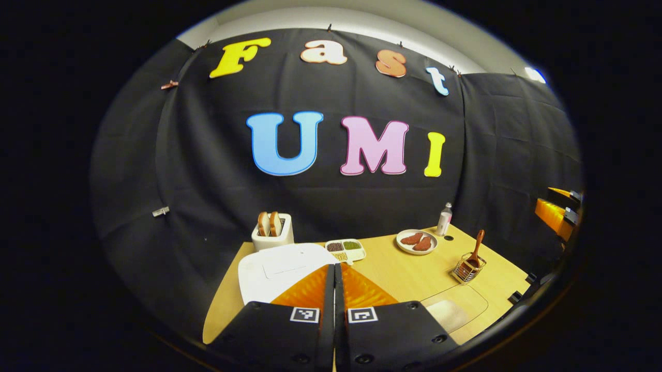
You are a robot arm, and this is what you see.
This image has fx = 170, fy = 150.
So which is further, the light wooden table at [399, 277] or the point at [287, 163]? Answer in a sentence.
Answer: The point at [287, 163] is more distant.
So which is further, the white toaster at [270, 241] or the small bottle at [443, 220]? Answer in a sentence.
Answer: The small bottle is more distant.
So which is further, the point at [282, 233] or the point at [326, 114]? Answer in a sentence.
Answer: The point at [326, 114] is more distant.
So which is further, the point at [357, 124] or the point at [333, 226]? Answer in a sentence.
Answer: The point at [333, 226] is more distant.
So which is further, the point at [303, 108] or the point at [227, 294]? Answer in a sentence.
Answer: The point at [303, 108] is more distant.
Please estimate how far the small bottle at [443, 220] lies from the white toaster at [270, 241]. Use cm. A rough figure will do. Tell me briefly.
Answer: Looks like 77 cm.
